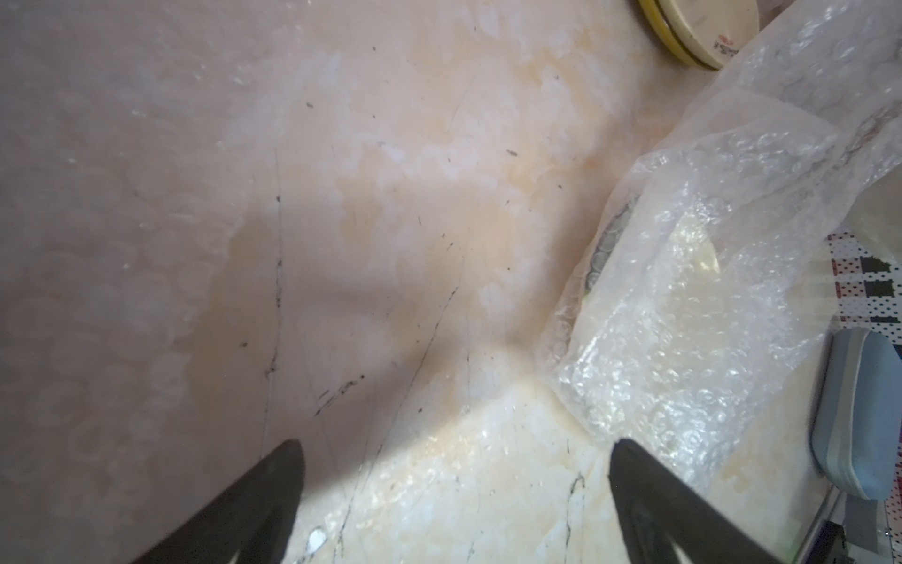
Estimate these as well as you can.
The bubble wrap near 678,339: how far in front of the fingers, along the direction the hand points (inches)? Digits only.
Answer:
2.8
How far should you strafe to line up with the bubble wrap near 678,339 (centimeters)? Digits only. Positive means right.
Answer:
11.7
